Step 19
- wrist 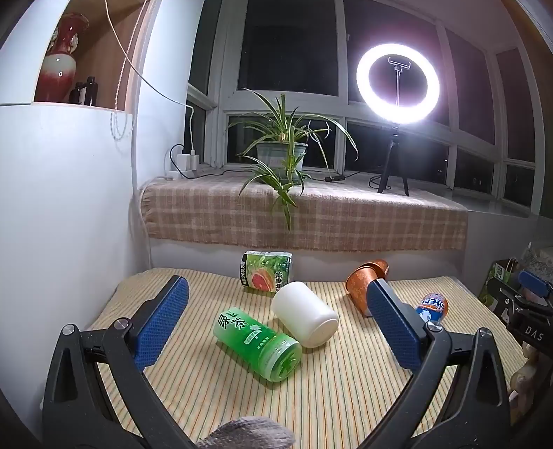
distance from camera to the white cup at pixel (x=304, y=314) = 11.4 inches
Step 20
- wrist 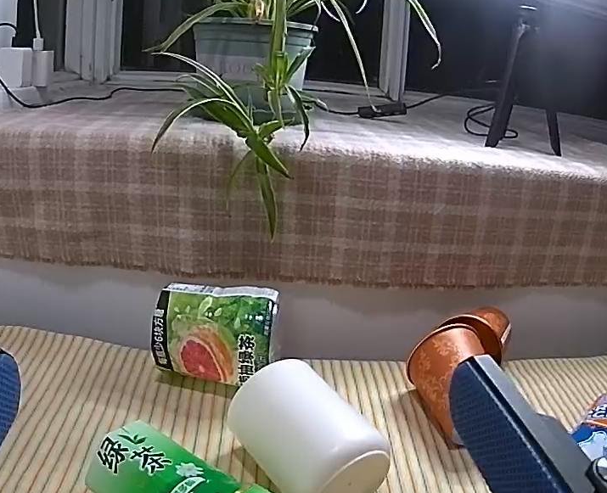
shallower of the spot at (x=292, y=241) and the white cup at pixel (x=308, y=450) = the white cup at pixel (x=308, y=450)
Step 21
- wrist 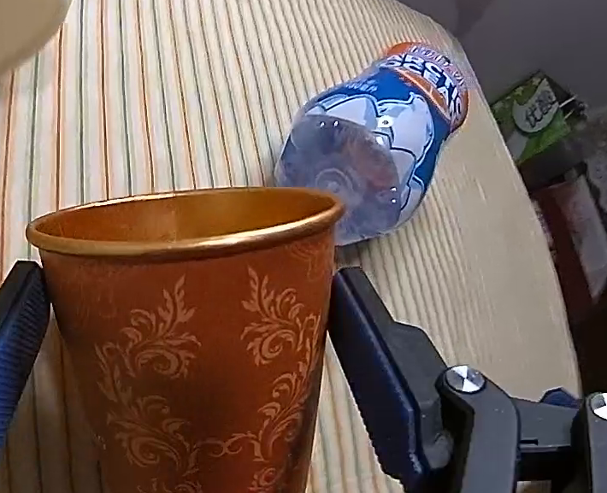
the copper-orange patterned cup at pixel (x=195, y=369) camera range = 3.7 inches
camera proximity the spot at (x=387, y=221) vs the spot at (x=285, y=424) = the spot at (x=285, y=424)
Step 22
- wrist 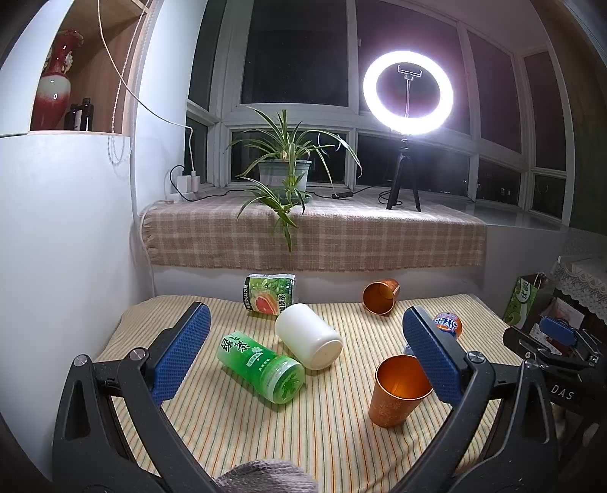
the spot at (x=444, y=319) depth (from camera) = 13.4 inches
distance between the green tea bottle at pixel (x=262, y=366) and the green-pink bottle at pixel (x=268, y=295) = 7.0 inches
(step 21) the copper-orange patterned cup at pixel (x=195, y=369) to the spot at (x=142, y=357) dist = 0.4 inches
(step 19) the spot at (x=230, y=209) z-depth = 18.9 inches
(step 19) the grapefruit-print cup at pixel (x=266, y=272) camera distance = 15.8 inches
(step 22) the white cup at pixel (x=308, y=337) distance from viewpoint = 12.2 inches
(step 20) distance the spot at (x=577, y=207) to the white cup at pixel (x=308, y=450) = 15.8 inches
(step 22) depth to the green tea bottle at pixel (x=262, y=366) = 10.0 inches
